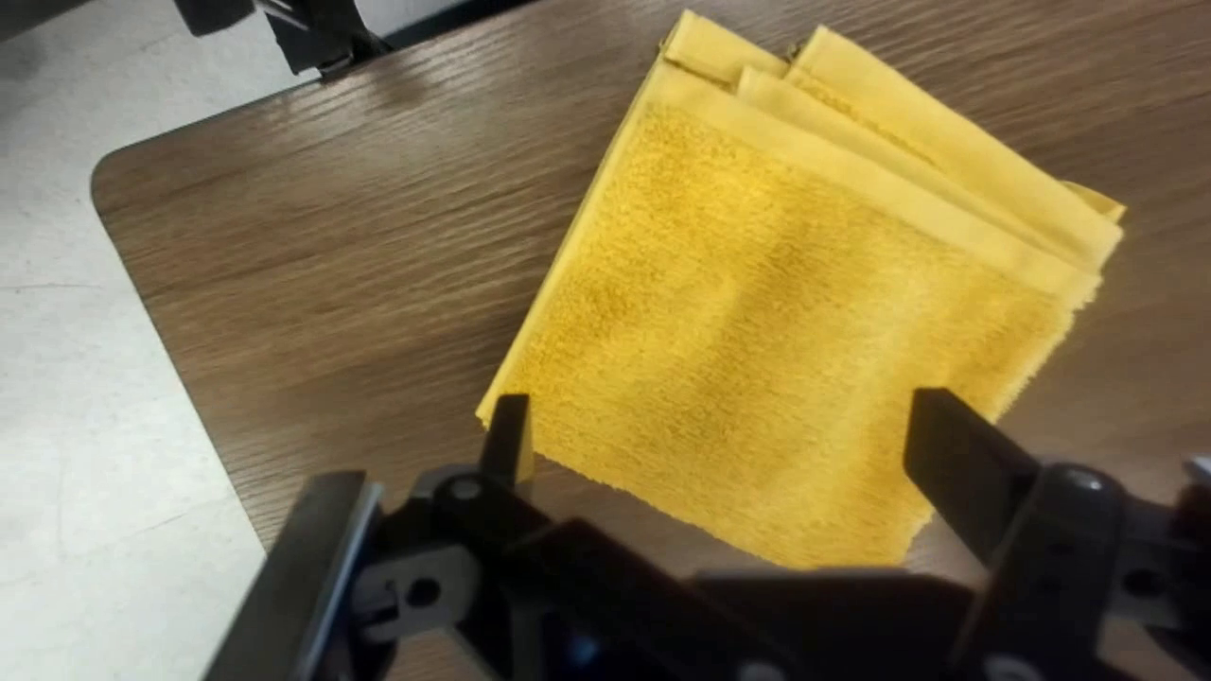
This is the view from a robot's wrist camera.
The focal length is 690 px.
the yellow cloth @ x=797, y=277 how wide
19.3 centimeters
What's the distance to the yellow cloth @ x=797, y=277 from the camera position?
27.2 centimeters
